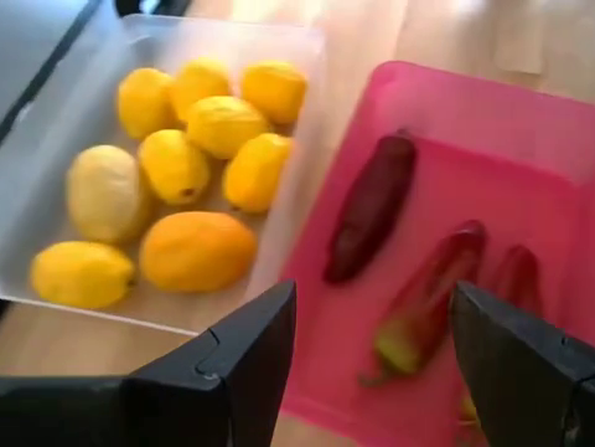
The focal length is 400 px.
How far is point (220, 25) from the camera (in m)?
0.37
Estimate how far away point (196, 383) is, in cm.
5.3
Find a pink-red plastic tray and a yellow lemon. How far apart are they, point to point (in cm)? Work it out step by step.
Pink-red plastic tray: at (526, 163), depth ≈ 32.6 cm
Yellow lemon: at (253, 173), depth ≈ 29.8 cm
Difference across the image ≈ 21.6 cm
Depth difference = 32.6 − 29.8 = 2.8 cm
Total distance = √(difference across the image² + depth difference²) = √(21.6² + 2.8²) = 21.8 cm
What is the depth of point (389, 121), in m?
0.34
